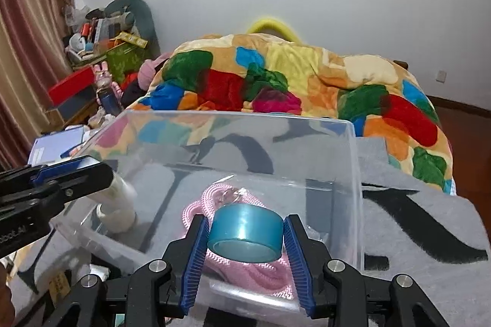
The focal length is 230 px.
From the camera's view, the white bottle @ (118, 205) is not on which side of the blue tape roll: right or left?
[A] right [B] left
A

Nudge the white bottle @ (118, 205) a little leftward in the picture: are the blue tape roll and the white bottle @ (118, 205) then further apart or closer together?
[A] closer together [B] further apart
B

Would the white bottle @ (118, 205) need a longer hook than the blue tape roll to pull it in to the camera?
[A] yes [B] no
A

